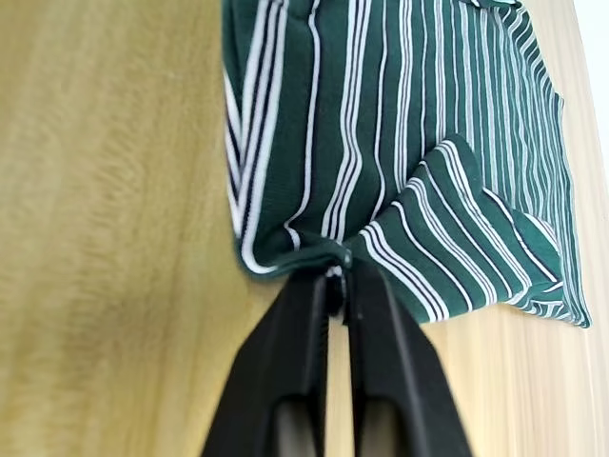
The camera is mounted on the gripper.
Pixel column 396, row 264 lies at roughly 0.141 m from the camera.
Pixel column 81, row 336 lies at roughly 0.086 m from the camera.
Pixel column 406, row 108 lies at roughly 0.169 m from the camera.
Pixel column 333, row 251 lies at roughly 0.097 m from the camera.
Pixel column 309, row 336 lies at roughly 0.065 m from the camera.
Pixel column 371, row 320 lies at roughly 0.067 m from the camera.
